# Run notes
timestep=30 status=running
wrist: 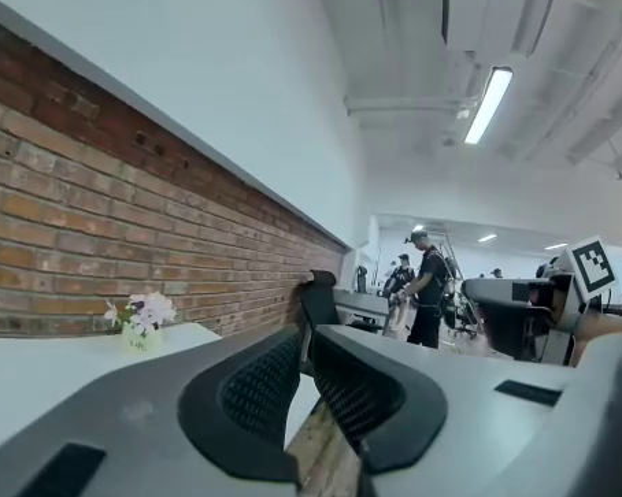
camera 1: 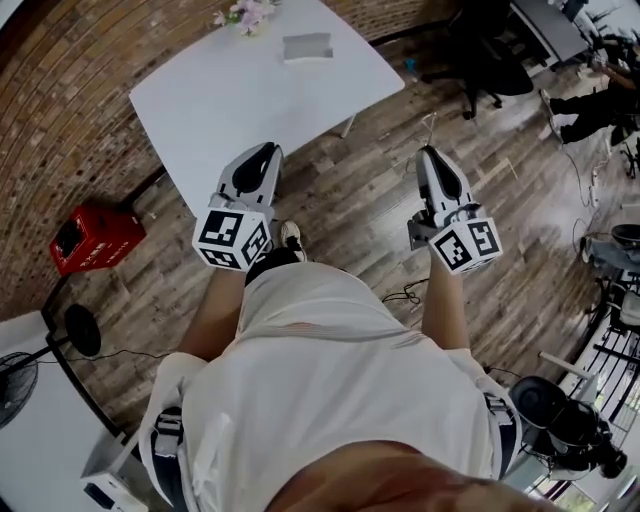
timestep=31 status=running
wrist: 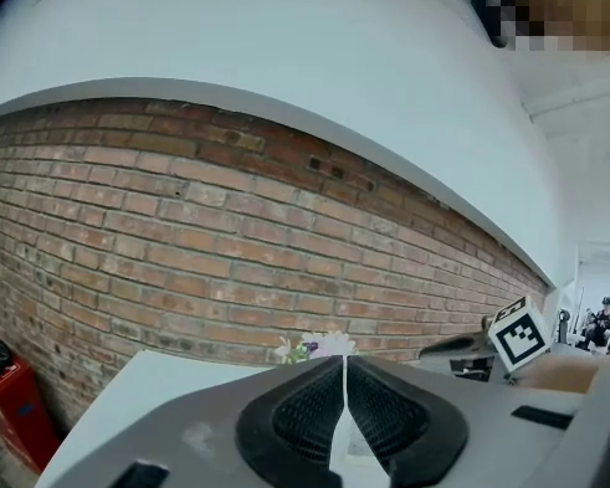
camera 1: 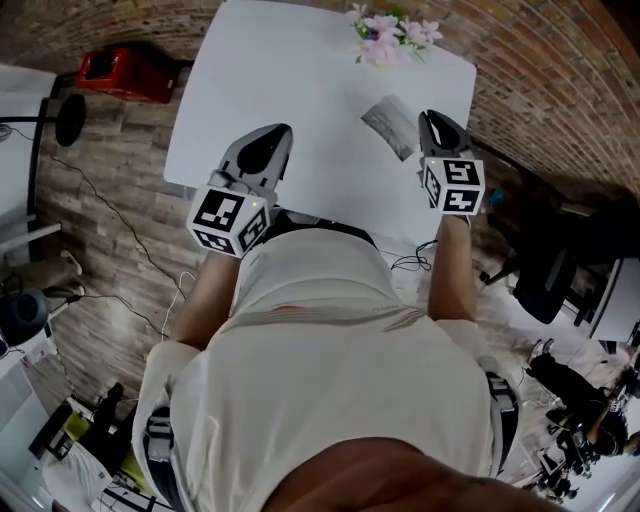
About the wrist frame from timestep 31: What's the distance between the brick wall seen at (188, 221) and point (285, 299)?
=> around 0.34 metres
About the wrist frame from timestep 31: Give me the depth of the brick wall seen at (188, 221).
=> around 0.47 metres
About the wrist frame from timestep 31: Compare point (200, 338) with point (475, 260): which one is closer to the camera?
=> point (200, 338)
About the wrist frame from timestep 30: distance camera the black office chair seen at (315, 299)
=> around 1.74 metres
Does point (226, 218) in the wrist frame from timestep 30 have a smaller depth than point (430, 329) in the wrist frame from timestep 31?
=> nope
